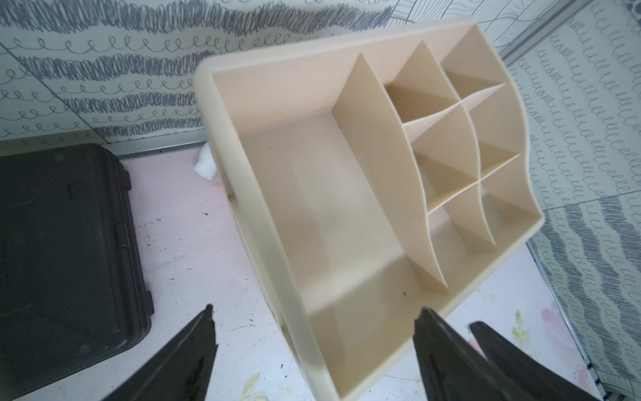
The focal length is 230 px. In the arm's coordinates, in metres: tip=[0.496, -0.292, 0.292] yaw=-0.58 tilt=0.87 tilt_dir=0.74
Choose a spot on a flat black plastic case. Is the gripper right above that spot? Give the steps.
Flat black plastic case: at (63, 261)
Spot straight below the gripper: (316, 322)
Error right in the picture ≈ -0.216 m
Error up in the picture ≈ 0.036 m
Picture right, in the arm's axes = (cos(yaw), sin(yaw)) = (cos(-0.58), sin(-0.58)) = (0.836, -0.548)
Picture up, in the arm's axes = (-sin(yaw), cos(yaw)) = (0.548, 0.836)
Move = error right · picture right + error up · picture up = -0.216 · (0.836, -0.548) + 0.036 · (0.548, 0.836) = (-0.161, 0.148) m
Goal = tip + move = (0.496, -0.292) + (-0.161, 0.148) = (0.335, -0.144) m
Length of the move = √((-0.161)² + 0.148²) = 0.219 m
Lined up (within 0.02 m)? 0.219 ≥ 0.02, so no
